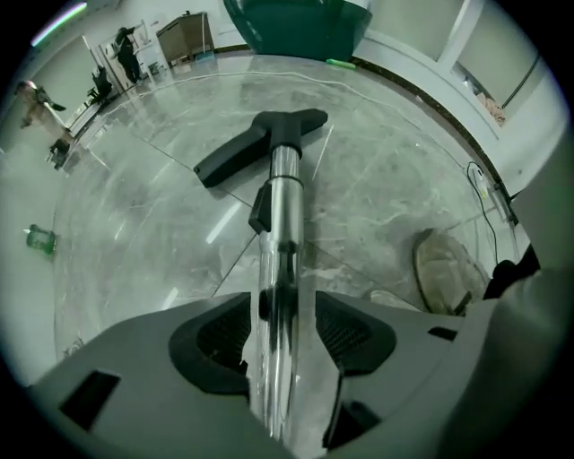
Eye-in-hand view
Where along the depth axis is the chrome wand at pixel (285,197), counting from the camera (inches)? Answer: approximately 5.1 inches
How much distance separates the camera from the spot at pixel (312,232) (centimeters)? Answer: approximately 17.6 centimeters
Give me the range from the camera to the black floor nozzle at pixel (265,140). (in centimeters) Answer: approximately 18.0 centimeters
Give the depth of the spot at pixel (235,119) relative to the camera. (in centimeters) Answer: approximately 25.6 centimeters
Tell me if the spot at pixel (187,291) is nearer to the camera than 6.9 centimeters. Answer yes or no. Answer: no
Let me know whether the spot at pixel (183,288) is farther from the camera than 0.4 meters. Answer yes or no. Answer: no
